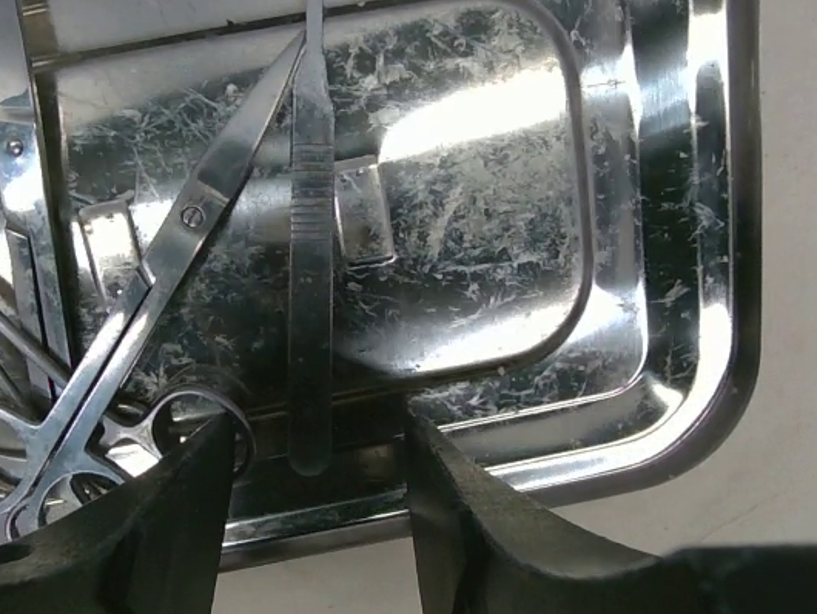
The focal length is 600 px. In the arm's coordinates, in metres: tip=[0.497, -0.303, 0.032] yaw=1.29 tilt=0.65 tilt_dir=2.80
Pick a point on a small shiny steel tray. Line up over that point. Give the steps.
Small shiny steel tray: at (548, 111)
Going straight down, the gripper lands at: (320, 416)
Gap right in the picture ≈ 0.054 m
Gap up in the picture ≈ 0.075 m
Picture right, in the arm's axes = (cos(yaw), sin(yaw)) = (cos(1.29), sin(1.29)) = (0.277, 0.961)
Picture up, in the arm's axes = (-sin(yaw), cos(yaw)) = (-0.961, 0.277)
Move = gap right * picture right + gap up * picture up = 0.054 * (0.277, 0.961) + 0.075 * (-0.961, 0.277) = (-0.057, 0.073) m
Goal = tip + move = (0.497, -0.303) + (-0.057, 0.073) = (0.440, -0.230) m
Length of the move = sqrt((-0.057)^2 + 0.073^2) = 0.093 m
Lined up to begin with (within 0.02 m)? 0.093 >= 0.02, so no
